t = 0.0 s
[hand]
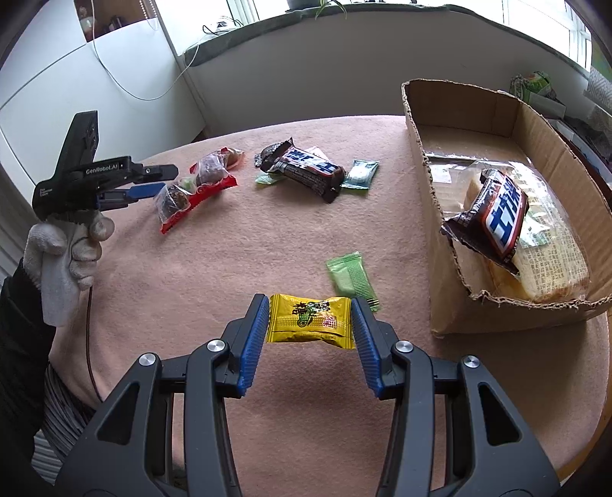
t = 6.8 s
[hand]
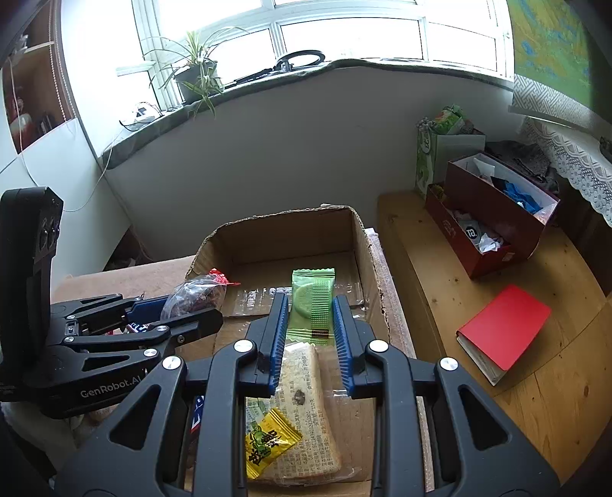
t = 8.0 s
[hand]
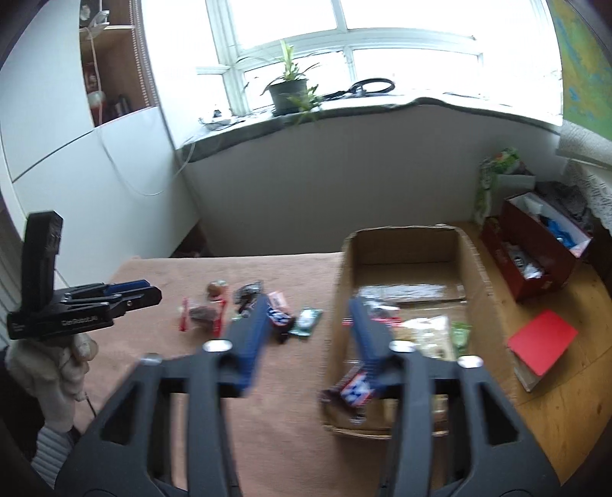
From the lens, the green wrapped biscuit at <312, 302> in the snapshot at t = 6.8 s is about 5 in away.
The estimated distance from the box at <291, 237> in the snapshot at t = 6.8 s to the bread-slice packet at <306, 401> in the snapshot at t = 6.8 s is 7 in.
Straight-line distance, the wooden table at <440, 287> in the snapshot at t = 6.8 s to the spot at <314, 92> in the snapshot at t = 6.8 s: 23 in.
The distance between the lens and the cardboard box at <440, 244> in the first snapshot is 4 in.
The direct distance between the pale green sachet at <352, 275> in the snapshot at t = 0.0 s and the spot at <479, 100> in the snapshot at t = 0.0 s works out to 11 in.
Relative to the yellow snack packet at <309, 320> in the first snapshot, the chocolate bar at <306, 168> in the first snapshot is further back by 4 in.
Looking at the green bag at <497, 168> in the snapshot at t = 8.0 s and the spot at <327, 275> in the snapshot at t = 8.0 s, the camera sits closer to the spot at <327, 275> in the snapshot at t = 8.0 s.
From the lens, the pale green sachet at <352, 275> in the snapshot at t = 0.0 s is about 6 in away.
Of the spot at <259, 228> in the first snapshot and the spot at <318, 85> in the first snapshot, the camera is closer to the spot at <259, 228> in the first snapshot.
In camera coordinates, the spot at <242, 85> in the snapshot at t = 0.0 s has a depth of 25 in.
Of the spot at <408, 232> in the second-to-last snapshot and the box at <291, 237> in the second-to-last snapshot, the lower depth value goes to the box at <291, 237> in the second-to-last snapshot.
